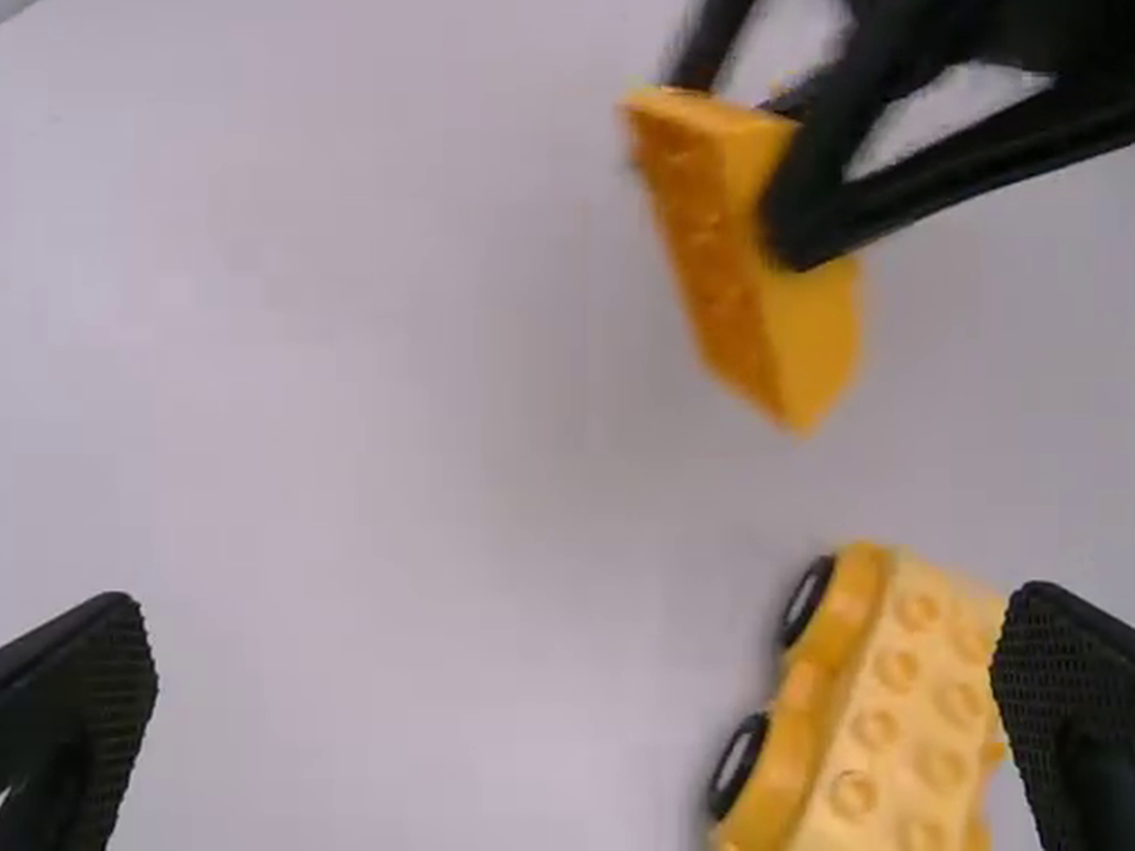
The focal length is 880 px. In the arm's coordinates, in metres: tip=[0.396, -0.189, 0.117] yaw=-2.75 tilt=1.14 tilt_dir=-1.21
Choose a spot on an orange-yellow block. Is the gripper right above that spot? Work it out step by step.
Orange-yellow block: pixel (711, 267)
Where the gripper would land: (525, 849)
Error right in the image ~ 0.023 m
Error up in the image ~ 0.065 m
Image right, in the arm's axes = (cos(yaw), sin(yaw)) = (cos(-2.75), sin(-2.75)) = (-0.924, -0.382)
Image up, in the arm's axes = (-sin(yaw), cos(yaw)) = (0.382, -0.924)
Move = error right * image right + error up * image up = 0.023 * (-0.924, -0.382) + 0.065 * (0.382, -0.924) = (0.004, -0.069) m
Goal = tip + move = (0.396, -0.189) + (0.004, -0.069) = (0.400, -0.258) m
Length of the move = sqrt(0.004**2 + (-0.069)**2) = 0.069 m
Lined up (within 0.02 m)? 0.069 >= 0.02, so no
